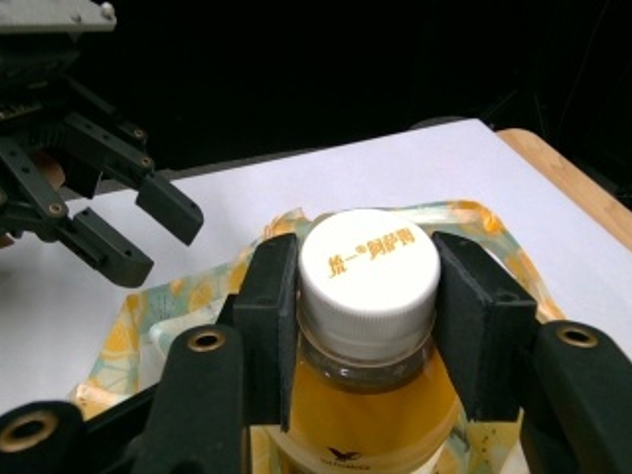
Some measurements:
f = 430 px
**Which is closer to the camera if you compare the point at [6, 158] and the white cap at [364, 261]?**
The white cap at [364, 261] is closer.

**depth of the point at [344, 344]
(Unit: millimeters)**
It's about 88 millimeters away.

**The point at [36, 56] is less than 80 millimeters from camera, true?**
nope

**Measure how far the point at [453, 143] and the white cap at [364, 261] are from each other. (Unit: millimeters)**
Straight line: 397 millimeters.

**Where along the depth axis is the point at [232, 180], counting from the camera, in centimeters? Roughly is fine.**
Around 40 centimeters.

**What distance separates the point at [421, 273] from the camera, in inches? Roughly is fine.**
Around 3 inches.

